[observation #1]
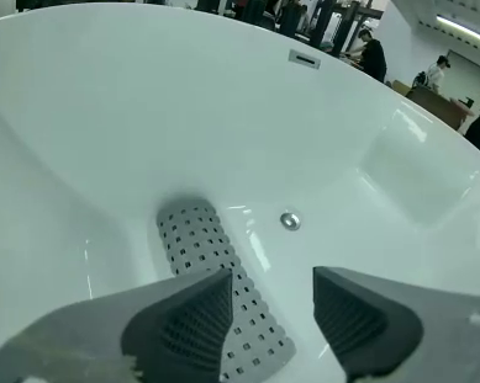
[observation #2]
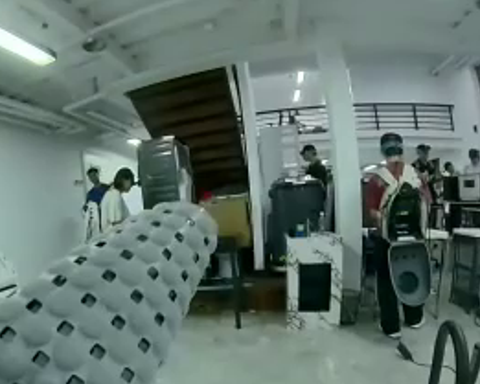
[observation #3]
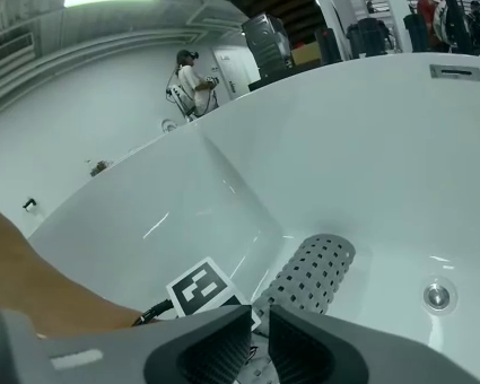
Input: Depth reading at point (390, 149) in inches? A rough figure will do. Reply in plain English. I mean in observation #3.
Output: The picture puts point (390, 149) at a depth of 11 in.
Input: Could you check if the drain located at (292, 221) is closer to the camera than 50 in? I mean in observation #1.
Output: yes
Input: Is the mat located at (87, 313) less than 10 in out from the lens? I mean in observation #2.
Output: yes
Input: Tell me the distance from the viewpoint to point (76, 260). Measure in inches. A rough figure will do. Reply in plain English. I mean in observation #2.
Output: The camera is separated from point (76, 260) by 7 in.
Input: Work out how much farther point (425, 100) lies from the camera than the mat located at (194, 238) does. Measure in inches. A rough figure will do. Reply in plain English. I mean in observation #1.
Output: With the mat located at (194, 238) set to zero depth, point (425, 100) sits at 21 in.
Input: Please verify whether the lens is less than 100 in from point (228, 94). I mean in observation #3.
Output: no
